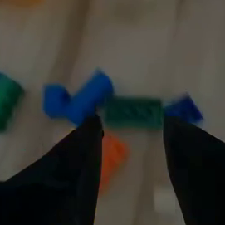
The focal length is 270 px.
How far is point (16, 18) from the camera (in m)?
0.376
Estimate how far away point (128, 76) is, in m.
0.334
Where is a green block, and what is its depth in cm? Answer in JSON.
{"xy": [133, 111], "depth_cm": 30.0}
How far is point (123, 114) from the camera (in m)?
0.299
